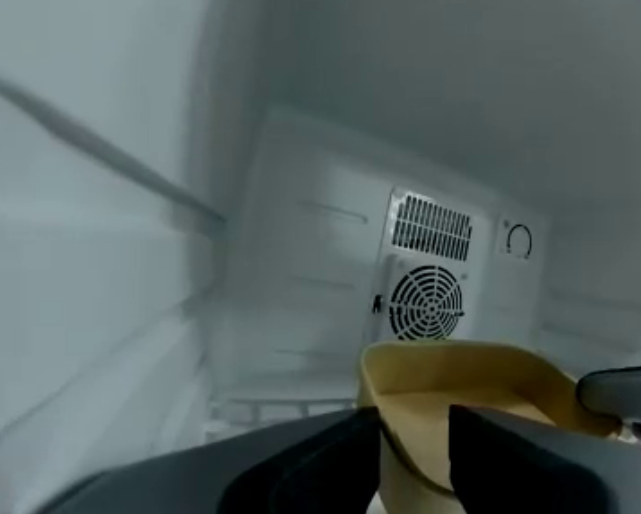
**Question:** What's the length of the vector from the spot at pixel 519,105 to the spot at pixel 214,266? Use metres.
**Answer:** It's about 0.209 m.

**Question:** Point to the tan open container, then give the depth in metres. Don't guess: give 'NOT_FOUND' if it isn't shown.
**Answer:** 473,385, 0.145 m

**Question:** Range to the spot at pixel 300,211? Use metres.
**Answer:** Its depth is about 0.219 m.

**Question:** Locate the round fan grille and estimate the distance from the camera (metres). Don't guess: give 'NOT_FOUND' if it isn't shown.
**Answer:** 422,301, 0.231 m

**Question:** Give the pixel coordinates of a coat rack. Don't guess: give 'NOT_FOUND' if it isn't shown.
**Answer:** NOT_FOUND

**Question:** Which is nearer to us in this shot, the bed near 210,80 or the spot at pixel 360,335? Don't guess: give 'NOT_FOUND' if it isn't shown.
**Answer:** NOT_FOUND

